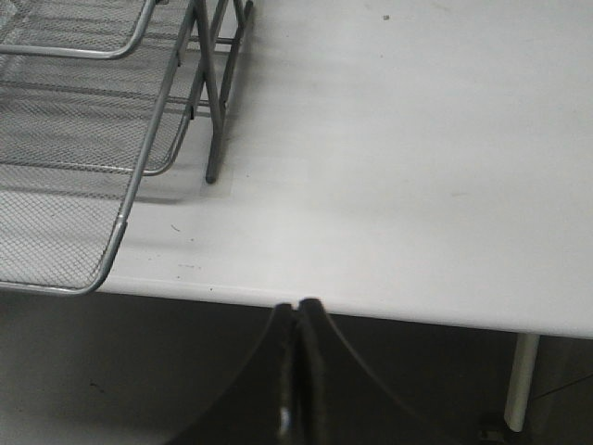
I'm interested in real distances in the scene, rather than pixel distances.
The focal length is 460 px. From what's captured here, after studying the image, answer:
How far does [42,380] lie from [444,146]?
93.2 centimetres

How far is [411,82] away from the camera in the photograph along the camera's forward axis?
1.723 feet

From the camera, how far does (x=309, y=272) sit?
0.404m

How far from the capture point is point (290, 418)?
0.067 m

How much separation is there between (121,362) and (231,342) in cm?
23.2

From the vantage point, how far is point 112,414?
36.93 inches

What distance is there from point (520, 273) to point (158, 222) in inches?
12.95

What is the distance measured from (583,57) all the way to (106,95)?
1.813 ft

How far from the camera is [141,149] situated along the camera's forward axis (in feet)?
1.041

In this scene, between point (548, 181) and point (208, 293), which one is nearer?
point (208, 293)

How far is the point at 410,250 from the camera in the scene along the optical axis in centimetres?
41.4

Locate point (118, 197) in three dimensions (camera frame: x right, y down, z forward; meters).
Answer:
(-0.170, -0.014, 0.445)

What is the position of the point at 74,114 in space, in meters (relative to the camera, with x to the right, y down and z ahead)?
(-0.233, -0.103, 0.489)

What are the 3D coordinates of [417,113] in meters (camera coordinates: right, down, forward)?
(0.135, -0.107, 0.501)

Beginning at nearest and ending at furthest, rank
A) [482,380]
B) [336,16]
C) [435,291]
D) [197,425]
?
1. [197,425]
2. [435,291]
3. [336,16]
4. [482,380]

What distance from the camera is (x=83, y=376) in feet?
3.107

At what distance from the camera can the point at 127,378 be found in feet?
3.080

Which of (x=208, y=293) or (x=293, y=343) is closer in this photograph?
(x=293, y=343)

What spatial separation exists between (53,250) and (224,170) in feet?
0.566

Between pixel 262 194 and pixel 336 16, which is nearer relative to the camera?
pixel 262 194

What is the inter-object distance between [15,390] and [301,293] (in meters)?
0.873

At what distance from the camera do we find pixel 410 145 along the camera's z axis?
0.478 meters

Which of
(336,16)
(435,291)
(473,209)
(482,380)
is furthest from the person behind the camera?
(482,380)
